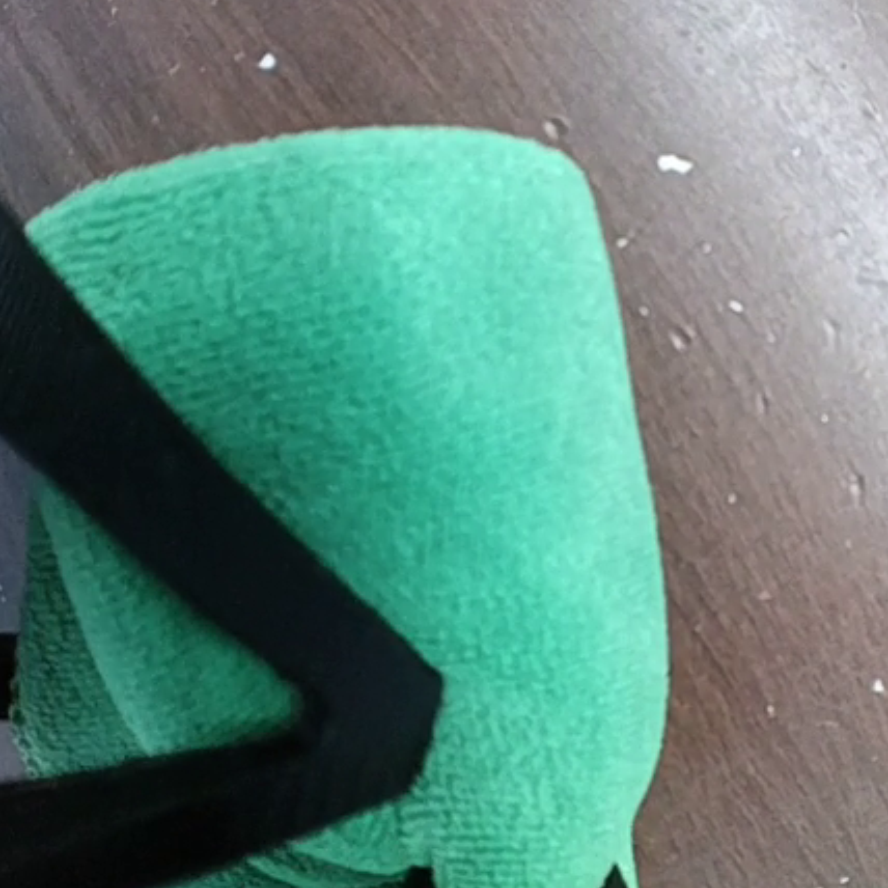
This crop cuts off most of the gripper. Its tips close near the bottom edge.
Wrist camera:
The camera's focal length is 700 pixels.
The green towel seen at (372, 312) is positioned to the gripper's left.
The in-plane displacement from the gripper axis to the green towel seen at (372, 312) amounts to 0.015 metres left and 0.076 metres up.
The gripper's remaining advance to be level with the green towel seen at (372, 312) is 0.007 metres.
